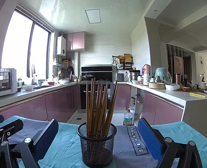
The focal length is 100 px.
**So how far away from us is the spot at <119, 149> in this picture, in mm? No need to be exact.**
236

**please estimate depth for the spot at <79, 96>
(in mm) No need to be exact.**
2340

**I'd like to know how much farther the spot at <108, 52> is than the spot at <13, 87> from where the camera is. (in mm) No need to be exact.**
2166

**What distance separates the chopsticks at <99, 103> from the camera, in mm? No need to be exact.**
255

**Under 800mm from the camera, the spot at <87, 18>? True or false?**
false

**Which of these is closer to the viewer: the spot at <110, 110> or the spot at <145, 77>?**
spot at <110, 110>

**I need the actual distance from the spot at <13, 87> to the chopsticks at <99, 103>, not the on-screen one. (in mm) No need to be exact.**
912

